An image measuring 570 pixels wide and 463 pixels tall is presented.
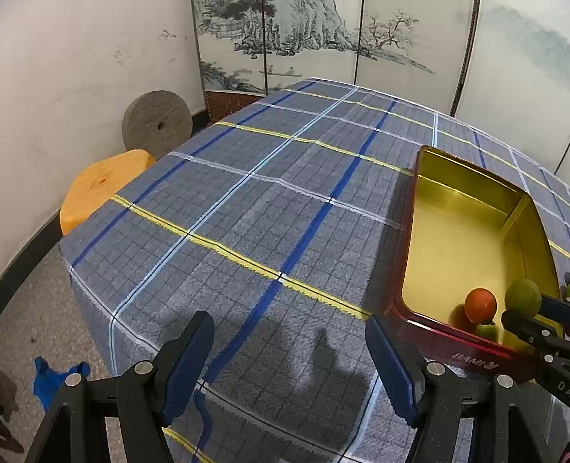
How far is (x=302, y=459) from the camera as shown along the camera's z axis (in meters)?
0.12

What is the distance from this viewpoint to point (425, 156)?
28.4 cm

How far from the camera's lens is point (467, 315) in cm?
17.0

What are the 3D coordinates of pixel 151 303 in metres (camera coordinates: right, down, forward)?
(-0.113, 0.059, 0.192)

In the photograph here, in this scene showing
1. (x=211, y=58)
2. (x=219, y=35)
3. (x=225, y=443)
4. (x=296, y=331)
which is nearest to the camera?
(x=225, y=443)

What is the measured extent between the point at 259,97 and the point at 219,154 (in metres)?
1.22

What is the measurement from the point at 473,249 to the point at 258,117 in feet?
1.27

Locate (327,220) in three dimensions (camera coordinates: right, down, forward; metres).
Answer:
(0.042, -0.011, 0.258)

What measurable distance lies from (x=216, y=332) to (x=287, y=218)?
5.16 inches

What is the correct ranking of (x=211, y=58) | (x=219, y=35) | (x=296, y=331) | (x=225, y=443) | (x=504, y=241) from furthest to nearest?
(x=211, y=58), (x=219, y=35), (x=504, y=241), (x=296, y=331), (x=225, y=443)

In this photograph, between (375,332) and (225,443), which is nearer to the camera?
(375,332)

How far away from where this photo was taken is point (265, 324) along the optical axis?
0.608ft

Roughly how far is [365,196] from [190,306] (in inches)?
8.43

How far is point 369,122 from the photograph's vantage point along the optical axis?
1.396 ft

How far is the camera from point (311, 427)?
0.13 metres

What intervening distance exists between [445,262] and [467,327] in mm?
69

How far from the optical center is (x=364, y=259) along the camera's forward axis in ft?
0.74

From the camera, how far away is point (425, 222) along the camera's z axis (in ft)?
0.84

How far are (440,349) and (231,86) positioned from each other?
1.65m

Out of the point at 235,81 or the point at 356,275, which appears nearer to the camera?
the point at 356,275

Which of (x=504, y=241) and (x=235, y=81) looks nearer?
(x=504, y=241)

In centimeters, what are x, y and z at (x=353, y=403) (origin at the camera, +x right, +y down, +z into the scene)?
(4.6, 11.4, 14.2)

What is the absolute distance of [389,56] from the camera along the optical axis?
0.83 metres
